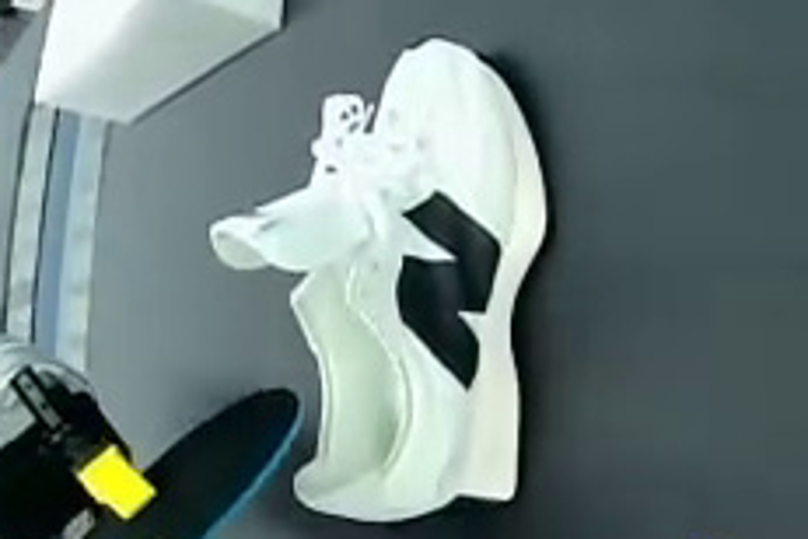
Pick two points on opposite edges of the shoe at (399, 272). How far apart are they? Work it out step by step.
Real span: about 24.7 cm
Edge pixels: (340, 98), (476, 495)
Span in the image = sqrt((476 - 340)^2 + (495 - 98)^2) = 420 px
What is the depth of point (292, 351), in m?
0.598
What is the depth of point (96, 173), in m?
1.026
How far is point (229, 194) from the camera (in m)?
0.704
